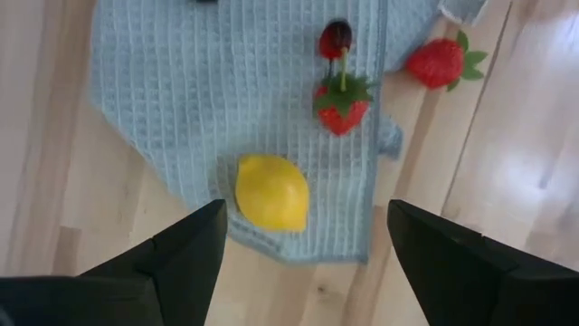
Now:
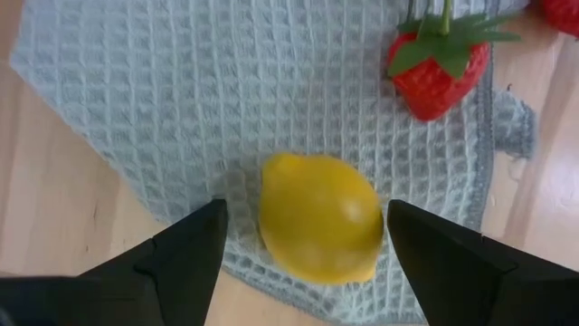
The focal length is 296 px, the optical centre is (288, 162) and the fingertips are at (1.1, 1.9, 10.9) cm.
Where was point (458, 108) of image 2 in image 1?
[359, 128]
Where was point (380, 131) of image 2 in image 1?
[311, 141]
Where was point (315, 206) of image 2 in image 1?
[269, 185]
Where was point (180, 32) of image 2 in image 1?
[189, 79]
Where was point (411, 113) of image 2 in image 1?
[330, 130]
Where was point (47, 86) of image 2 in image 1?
[112, 113]
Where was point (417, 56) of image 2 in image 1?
[326, 103]
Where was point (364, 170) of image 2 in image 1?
[301, 165]
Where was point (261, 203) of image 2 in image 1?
[236, 184]
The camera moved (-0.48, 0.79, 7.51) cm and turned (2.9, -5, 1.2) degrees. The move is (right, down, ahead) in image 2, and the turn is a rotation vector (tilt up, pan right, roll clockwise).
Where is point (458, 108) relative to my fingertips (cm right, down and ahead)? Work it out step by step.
Same point in image 1: (359, 128)
Lens distortion: small
Without the rotation = (359, 128) rotated by (-2.9, 5, -1.2) degrees = (386, 141)
Shift in x = 386 - 458 = -72 px
Pixels from centre = 386 - 288 = 98 px
Depth = (focal length · move right - pixels from centre · move ahead) / shift = (296 · (-0.48) - 98 · 7.51) / (-72) = (-142.08 - 735.98) / (-72) = -878.06 / (-72) = 12.2 cm
Right of the camera = (x - centre x) · depth / focal length = (458 - 288) · 12.2 / 296 = 7.0 cm
Down from the camera = (y - centre y) · depth / focal length = (108 - 162) · 12.2 / 296 = -2.2 cm
Offset = (right, down, depth) - fingertips = (7.0, -2.2, 12.2) - (1.1, 1.9, 10.9) = (5.9, -4.1, 1.3) cm
If I closed now, would that point be between the fingertips? no
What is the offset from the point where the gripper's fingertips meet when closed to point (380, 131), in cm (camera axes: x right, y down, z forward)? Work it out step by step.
Same point in image 1: (311, 141)
Lens distortion: small
Without the rotation = (311, 141) rotated by (-2.9, 5, -1.2) degrees = (337, 155)
Shift in x = 337 - 380 = -43 px
Pixels from centre = 337 - 288 = 49 px
Depth = (focal length · move right - pixels from centre · move ahead) / shift = (296 · (-0.48) - 49 · 7.51) / (-43) = (-142.08 - 367.99) / (-43) = -510.07 / (-43) = 11.9 cm
Right of the camera = (x - centre x) · depth / focal length = (380 - 288) · 11.9 / 296 = 3.7 cm
Down from the camera = (y - centre y) · depth / focal length = (131 - 162) · 11.9 / 296 = -1.2 cm
Offset = (right, down, depth) - fingertips = (3.7, -1.2, 11.9) - (1.1, 1.9, 10.9) = (2.6, -3.1, 1.0) cm
If I closed now, would that point be between the fingertips? no
